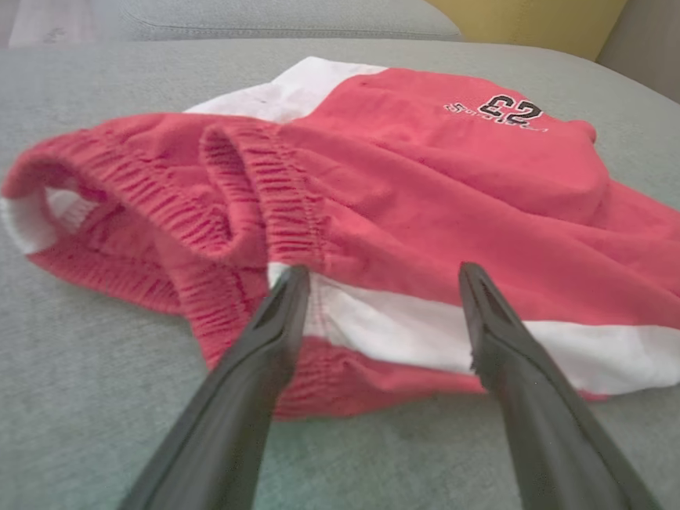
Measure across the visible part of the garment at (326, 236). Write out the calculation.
Actual size ~ 26.3 cm
Edges: (29, 258), (676, 211)
Size in the image = sqrt((676 - 29)**2 + (258 - 211)**2) = 649 px
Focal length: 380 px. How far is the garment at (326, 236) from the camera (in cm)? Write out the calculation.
Depth = focal length * actual size / size in the image = 380 * 26.3 / 649 = 15.4 cm
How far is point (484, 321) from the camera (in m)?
0.08
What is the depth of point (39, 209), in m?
0.11
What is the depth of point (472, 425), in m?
0.13
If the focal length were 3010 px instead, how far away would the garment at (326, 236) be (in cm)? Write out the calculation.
Depth = focal length * actual size / size in the image = 3010 * 26.3 / 649 = 122.0 cm
